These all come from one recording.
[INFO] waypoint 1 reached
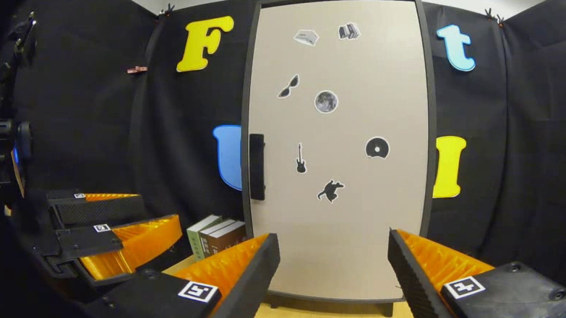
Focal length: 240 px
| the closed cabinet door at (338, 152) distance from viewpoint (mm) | 424 |
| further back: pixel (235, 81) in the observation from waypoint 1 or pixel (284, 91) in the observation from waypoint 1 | pixel (235, 81) in the observation from waypoint 1 |
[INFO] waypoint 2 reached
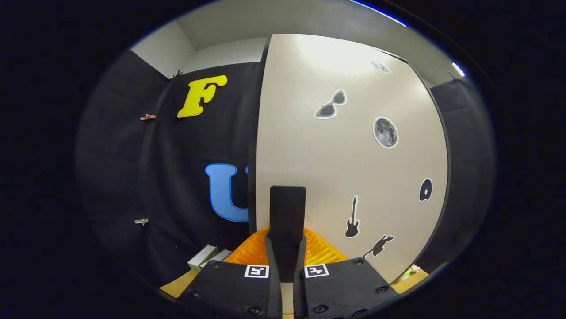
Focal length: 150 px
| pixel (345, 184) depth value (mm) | 153 |
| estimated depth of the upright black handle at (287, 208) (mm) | 130 |
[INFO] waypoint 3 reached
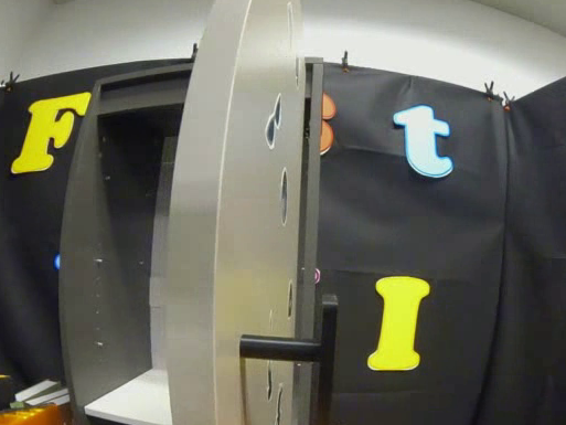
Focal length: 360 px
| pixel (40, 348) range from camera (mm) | 551 |
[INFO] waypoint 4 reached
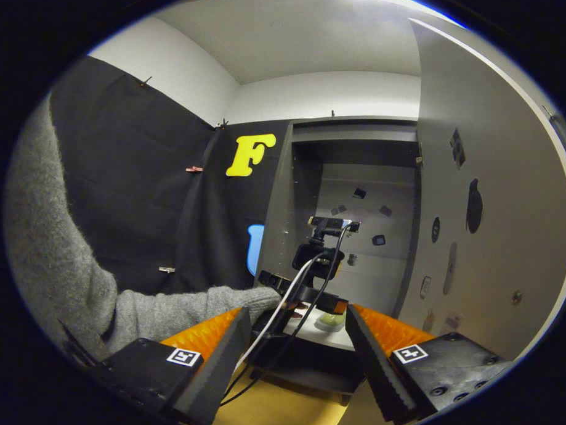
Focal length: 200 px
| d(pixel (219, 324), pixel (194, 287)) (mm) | 685 |
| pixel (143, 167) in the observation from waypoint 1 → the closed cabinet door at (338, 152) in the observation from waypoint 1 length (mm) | 1117 |
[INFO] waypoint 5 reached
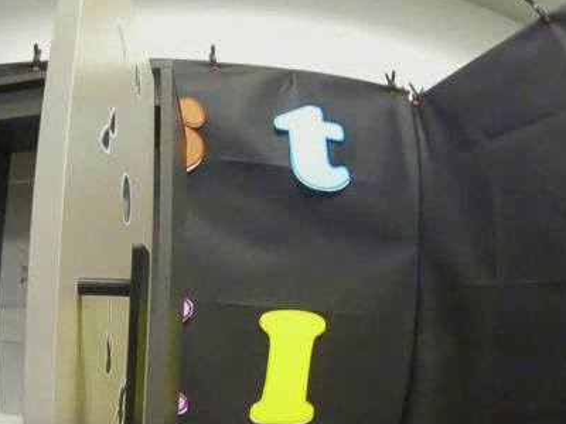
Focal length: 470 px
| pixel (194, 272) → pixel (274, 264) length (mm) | 190 |
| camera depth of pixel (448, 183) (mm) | 1148 |
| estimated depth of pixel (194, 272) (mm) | 995 |
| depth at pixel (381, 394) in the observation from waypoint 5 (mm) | 1022 |
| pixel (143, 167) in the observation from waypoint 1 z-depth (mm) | 1112 |
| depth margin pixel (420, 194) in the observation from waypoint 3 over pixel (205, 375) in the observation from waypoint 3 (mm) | 932 |
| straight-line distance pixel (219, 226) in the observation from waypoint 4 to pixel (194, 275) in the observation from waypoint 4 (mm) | 242 |
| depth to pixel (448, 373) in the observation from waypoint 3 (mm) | 896 |
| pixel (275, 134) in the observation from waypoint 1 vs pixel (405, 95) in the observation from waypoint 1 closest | pixel (405, 95) in the observation from waypoint 1 |
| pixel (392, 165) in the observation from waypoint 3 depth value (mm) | 1026 |
